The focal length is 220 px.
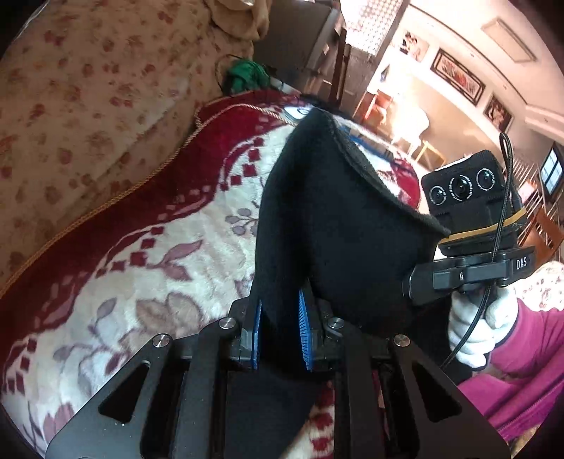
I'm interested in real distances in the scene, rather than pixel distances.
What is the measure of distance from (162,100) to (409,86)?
4.608 m

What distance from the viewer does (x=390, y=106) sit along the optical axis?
11.045ft

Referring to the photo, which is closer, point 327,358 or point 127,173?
point 327,358

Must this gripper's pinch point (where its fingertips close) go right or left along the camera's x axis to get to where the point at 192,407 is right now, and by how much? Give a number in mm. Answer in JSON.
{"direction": "left", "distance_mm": 22}

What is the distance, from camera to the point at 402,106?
3263mm

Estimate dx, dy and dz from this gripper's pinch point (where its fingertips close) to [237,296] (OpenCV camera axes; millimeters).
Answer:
(-48, 41, 110)

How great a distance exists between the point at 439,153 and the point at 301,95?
443.8 centimetres

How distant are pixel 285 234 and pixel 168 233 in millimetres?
251

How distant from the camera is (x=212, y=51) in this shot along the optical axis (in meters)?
0.408

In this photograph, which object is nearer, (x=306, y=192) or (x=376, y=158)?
(x=306, y=192)

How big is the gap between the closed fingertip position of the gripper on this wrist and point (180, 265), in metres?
0.173

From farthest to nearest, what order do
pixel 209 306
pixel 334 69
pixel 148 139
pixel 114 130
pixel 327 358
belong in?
pixel 334 69 → pixel 148 139 → pixel 114 130 → pixel 209 306 → pixel 327 358

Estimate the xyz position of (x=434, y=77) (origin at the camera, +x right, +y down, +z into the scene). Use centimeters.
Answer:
(303.8, -301.2, 262.6)

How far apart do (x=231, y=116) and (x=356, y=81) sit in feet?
6.664

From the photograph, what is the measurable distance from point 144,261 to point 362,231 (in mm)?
260

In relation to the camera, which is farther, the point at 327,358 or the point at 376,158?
the point at 376,158

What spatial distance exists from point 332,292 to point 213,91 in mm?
552

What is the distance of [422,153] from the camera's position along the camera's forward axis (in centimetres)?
353.4

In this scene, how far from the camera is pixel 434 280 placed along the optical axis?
8.4cm

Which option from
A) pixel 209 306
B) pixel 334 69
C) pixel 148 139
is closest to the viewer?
pixel 209 306

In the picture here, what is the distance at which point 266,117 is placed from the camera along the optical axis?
1.388 feet

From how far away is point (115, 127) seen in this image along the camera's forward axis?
264mm

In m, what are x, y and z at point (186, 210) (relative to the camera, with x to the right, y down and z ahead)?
(-0.154, -0.035, 0.338)

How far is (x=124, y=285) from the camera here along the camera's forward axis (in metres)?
0.205

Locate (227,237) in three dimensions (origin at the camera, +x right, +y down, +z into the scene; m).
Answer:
(-0.076, 0.009, 0.312)

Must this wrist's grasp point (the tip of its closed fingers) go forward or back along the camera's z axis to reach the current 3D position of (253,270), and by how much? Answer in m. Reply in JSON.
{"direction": "forward", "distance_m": 0.151}

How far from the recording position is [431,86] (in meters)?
2.750
